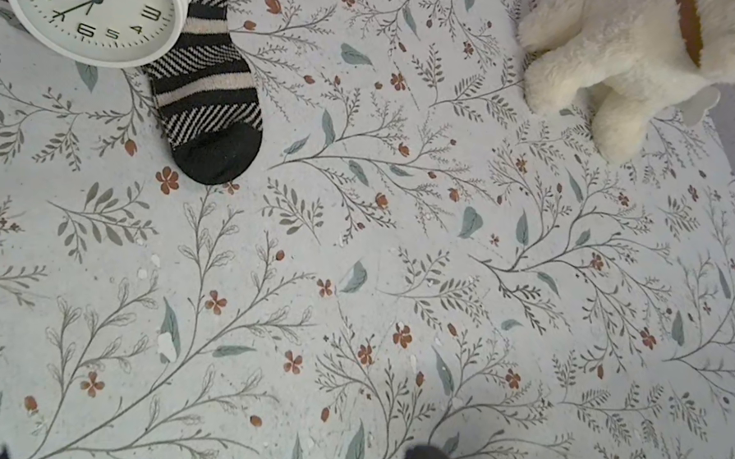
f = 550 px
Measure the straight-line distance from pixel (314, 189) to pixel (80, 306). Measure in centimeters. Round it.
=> Approximately 18 centimeters.
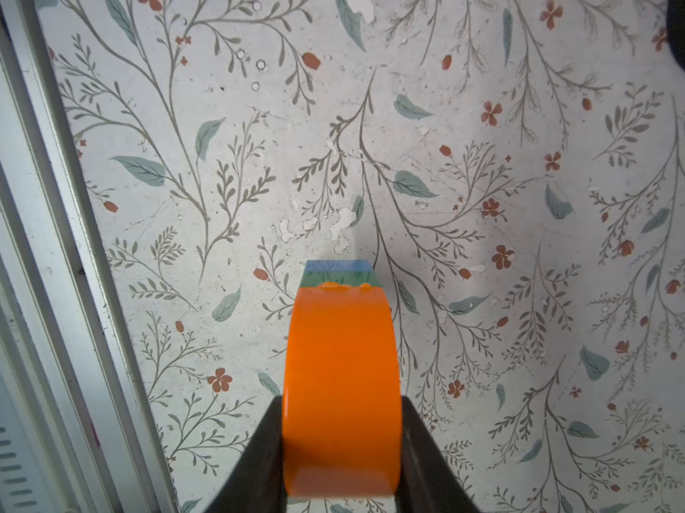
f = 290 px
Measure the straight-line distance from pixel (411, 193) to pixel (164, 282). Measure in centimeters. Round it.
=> Approximately 18 centimeters.
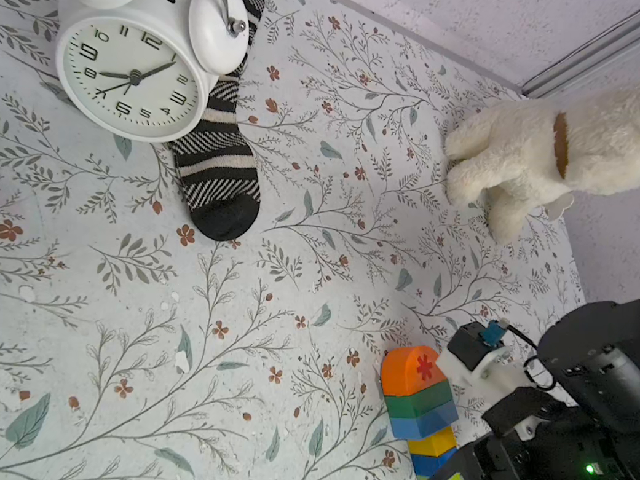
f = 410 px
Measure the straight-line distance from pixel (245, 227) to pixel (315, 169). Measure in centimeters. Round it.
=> Approximately 12 centimeters.
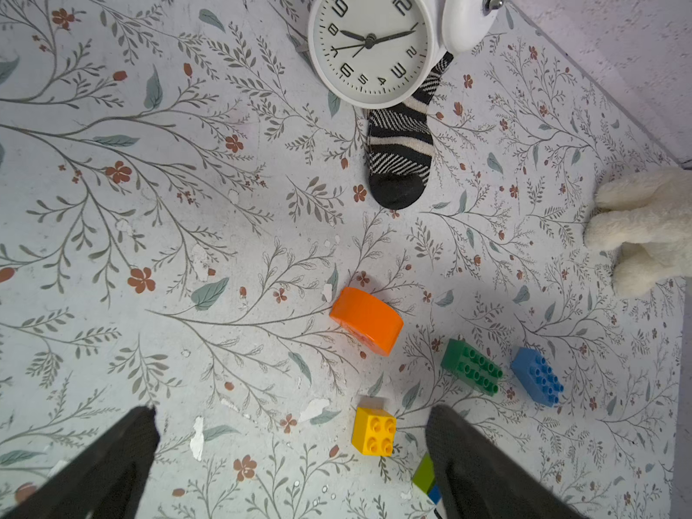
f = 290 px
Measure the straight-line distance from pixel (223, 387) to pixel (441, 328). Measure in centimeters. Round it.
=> Approximately 23 centimeters.
